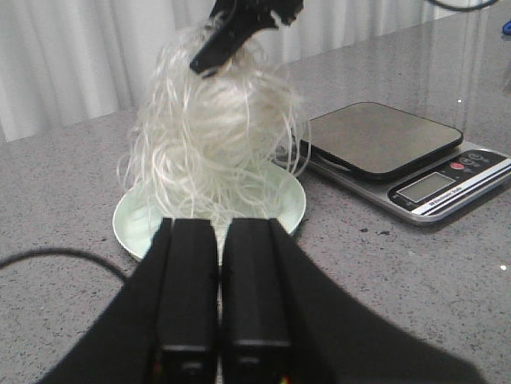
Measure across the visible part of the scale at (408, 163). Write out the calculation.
Real size ≈ 19.2 cm
Edge pixels: (316, 118), (476, 197)
Apparent size = √((476 − 316)² + (197 − 118)²) = 178 px
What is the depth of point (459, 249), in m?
0.360
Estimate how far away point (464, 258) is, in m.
0.352
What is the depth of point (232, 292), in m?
0.088
